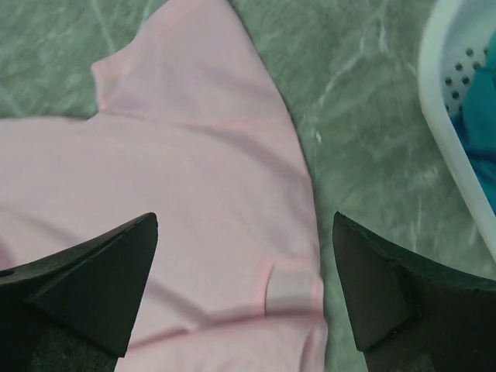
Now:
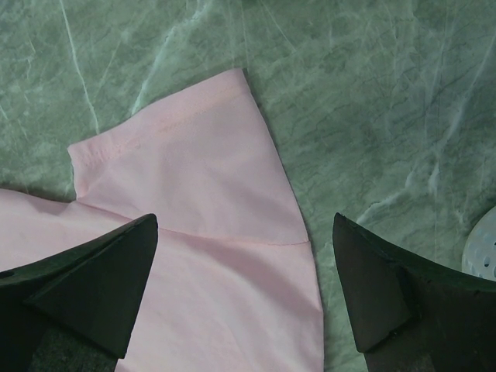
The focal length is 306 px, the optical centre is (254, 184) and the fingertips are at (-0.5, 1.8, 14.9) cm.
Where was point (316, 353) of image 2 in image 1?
[308, 211]
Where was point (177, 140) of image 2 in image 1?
[173, 42]
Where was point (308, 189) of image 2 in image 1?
[281, 69]
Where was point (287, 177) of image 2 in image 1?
[263, 62]
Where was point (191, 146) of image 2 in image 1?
[183, 45]
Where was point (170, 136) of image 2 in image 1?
[167, 40]
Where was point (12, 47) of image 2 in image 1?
[49, 3]
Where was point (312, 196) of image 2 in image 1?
[285, 74]
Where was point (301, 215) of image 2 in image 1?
[279, 93]
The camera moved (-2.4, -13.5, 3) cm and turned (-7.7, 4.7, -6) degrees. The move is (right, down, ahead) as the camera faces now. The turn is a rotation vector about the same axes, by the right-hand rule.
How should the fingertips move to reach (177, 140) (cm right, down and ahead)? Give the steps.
Same point in image 1: (173, 42)
Lens distortion: small
Without the rotation = (173, 42) rotated by (7.7, -4.7, 6) degrees = (157, -26)
Disparity in y = -26 − 140 = -166 px
Pixels from centre = -26 − 184 = -210 px
Depth = (focal length × move down − pixels from centre × move ahead) ÷ disparity = (306 × (-13.5) − (-210) × 3) ÷ (-166) = (-4131 − (-630)) ÷ (-166) = -3501 ÷ (-166) = 21.1 cm
Right of the camera = (x − centre x) × depth ÷ focal length = (177 − 254) × 21.1 ÷ 306 = -5.3 cm
Down from the camera = (y − centre y) × depth ÷ focal length = (140 − 184) × 21.1 ÷ 306 = -3.0 cm
Offset = (right, down, depth) − fingertips = (-5.3, -3.0, 21.1) − (-0.5, 1.8, 14.9) = (-4.8, -4.8, 6.2) cm
If I closed now, would that point be between the fingertips? no
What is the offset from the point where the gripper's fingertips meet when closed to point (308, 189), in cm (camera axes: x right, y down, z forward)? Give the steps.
Same point in image 1: (281, 69)
Lens distortion: small
Without the rotation = (281, 69) rotated by (7.7, -4.7, 6) degrees = (271, 23)
Disparity in y = 23 − 189 = -166 px
Pixels from centre = 23 − 184 = -161 px
Depth = (focal length × move down − pixels from centre × move ahead) ÷ disparity = (306 × (-13.5) − (-161) × 3) ÷ (-166) = (-4131 − (-483)) ÷ (-166) = -3648 ÷ (-166) = 22.0 cm
Right of the camera = (x − centre x) × depth ÷ focal length = (308 − 254) × 22.0 ÷ 306 = 3.9 cm
Down from the camera = (y − centre y) × depth ÷ focal length = (189 − 184) × 22.0 ÷ 306 = 0.4 cm
Offset = (right, down, depth) − fingertips = (3.9, 0.4, 22.0) − (-0.5, 1.8, 14.9) = (4.4, -1.4, 7.1) cm
If I closed now, would that point be between the fingertips? no
